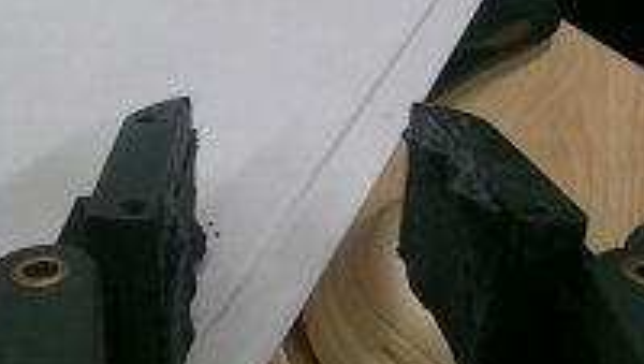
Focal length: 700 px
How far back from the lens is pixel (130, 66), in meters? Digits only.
0.128
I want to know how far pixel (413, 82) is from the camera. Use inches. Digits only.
6.0
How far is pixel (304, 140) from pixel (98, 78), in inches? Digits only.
1.6
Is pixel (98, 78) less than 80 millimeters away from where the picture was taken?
no
